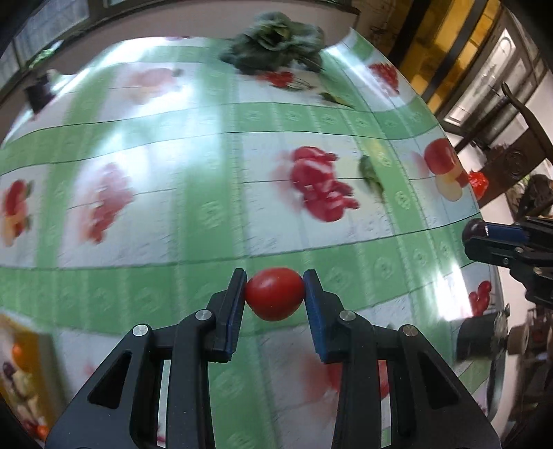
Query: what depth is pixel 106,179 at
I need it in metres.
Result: 0.173 m
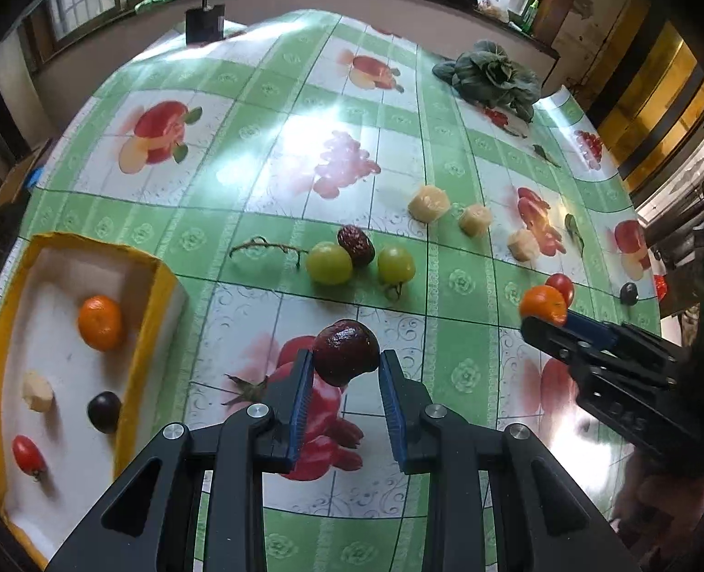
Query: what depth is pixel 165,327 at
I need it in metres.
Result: 0.139 m
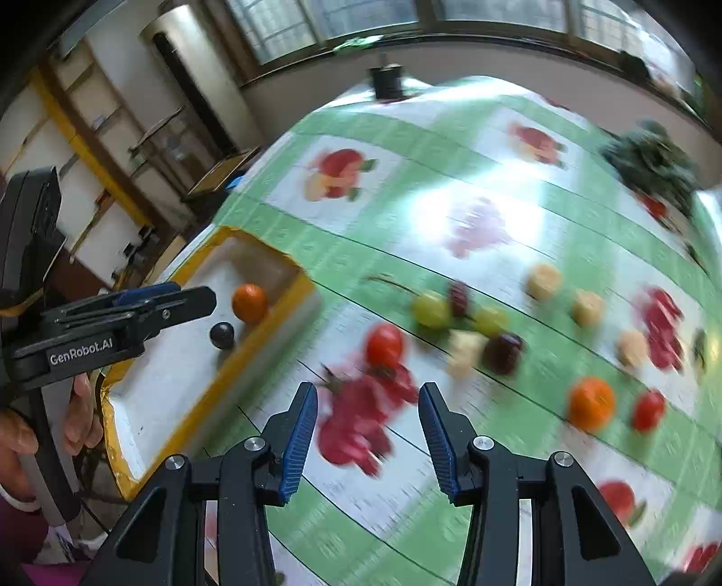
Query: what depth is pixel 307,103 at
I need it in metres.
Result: 1.261 m
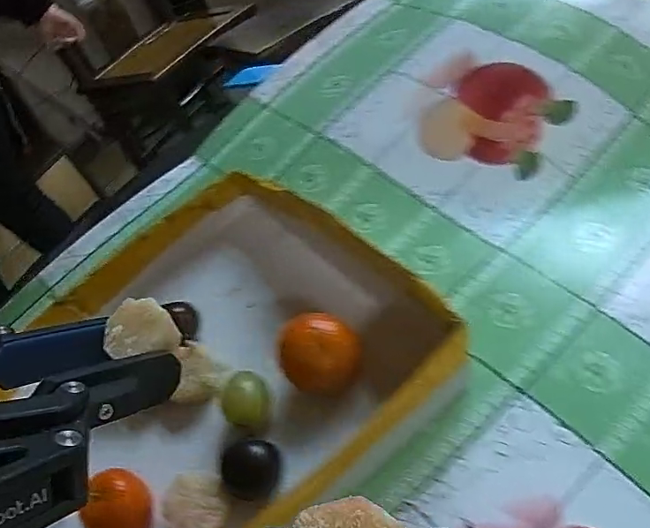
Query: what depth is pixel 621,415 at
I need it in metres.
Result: 0.198 m
